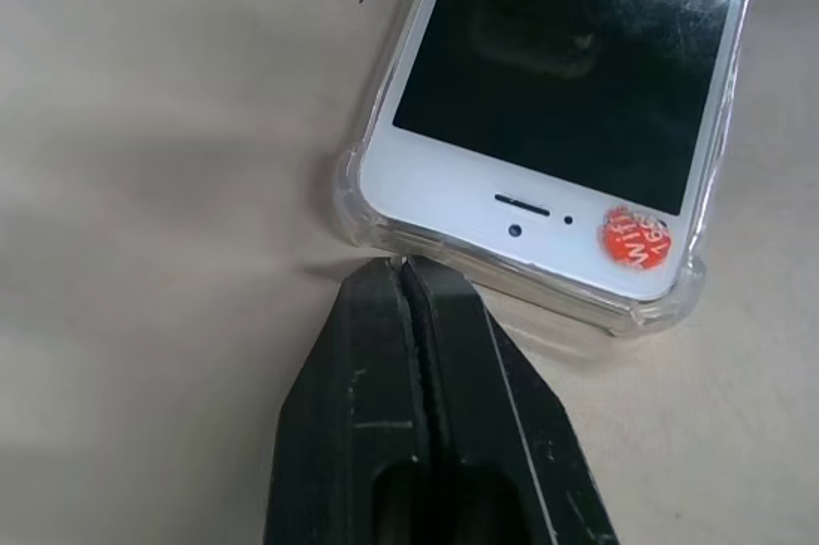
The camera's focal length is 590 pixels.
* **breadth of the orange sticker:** 11 mm
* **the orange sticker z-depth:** 95 mm
